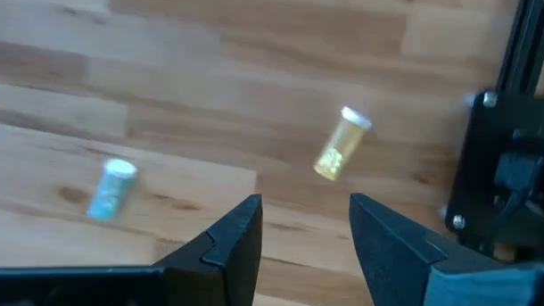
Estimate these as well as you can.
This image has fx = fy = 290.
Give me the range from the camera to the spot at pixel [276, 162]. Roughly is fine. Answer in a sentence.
I'd say 29 cm.

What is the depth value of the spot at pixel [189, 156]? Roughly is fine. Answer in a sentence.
I'd say 31 cm.

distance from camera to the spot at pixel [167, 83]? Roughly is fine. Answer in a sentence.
The spot at pixel [167, 83] sits about 30 cm away.

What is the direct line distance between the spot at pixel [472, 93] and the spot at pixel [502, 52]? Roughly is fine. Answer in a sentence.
The distance is about 4 cm.

